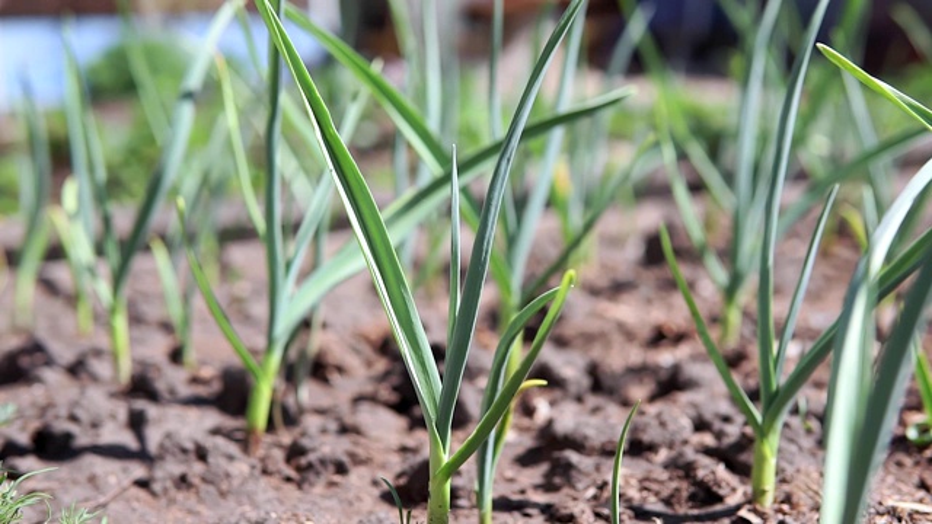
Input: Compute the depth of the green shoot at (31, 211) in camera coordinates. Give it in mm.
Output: about 1580 mm
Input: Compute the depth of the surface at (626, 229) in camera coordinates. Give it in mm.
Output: about 1979 mm
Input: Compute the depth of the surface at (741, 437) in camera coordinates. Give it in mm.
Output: about 1244 mm
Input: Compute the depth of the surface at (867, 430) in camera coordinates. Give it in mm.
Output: about 905 mm
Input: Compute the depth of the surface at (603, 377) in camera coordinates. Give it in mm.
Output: about 1427 mm
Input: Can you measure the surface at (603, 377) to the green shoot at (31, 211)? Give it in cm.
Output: about 57.5 cm
